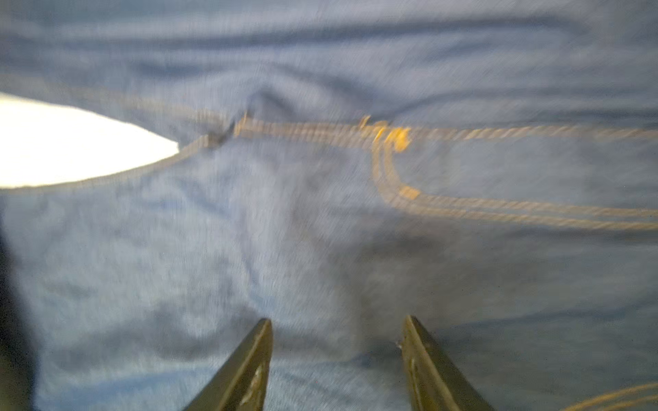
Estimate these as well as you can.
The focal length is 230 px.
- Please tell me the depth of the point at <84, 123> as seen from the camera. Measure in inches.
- 9.0 inches
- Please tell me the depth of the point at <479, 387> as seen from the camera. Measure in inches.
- 4.7 inches
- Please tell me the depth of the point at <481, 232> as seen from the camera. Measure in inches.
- 5.2 inches
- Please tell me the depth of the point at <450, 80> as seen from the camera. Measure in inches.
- 5.9 inches
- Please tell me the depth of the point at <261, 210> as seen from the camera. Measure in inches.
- 6.5 inches
